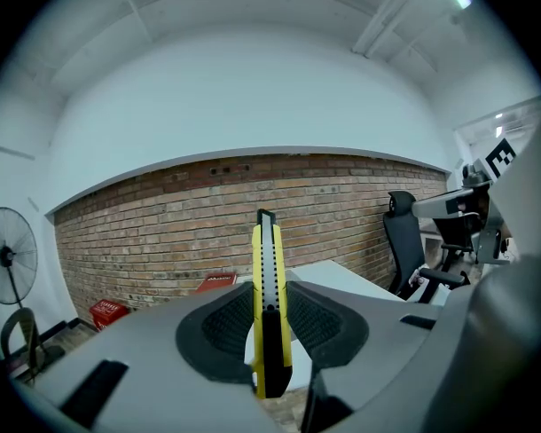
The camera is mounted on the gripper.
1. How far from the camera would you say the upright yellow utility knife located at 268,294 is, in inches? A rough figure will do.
4in.
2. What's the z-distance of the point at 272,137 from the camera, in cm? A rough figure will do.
Maybe 59cm.
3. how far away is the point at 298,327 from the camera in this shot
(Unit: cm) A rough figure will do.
Its depth is about 8cm.
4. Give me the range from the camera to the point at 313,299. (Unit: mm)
74mm, roughly.
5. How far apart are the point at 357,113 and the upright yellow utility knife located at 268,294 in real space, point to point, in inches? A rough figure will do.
It's about 43in.
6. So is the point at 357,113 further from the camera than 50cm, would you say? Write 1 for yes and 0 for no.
1
